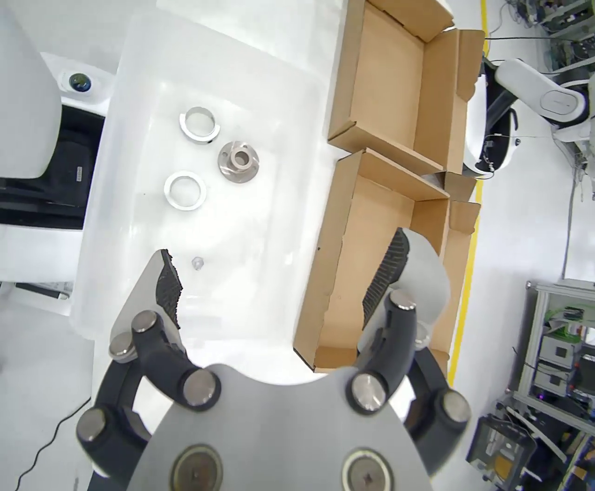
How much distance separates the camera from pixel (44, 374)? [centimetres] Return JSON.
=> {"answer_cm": 80}
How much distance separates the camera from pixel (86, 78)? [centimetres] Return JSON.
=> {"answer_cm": 54}
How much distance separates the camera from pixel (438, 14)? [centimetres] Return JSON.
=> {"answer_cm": 38}
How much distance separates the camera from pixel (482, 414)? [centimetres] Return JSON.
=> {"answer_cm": 199}
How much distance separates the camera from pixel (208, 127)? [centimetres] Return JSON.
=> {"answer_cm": 29}
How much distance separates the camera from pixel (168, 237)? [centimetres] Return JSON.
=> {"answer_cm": 29}
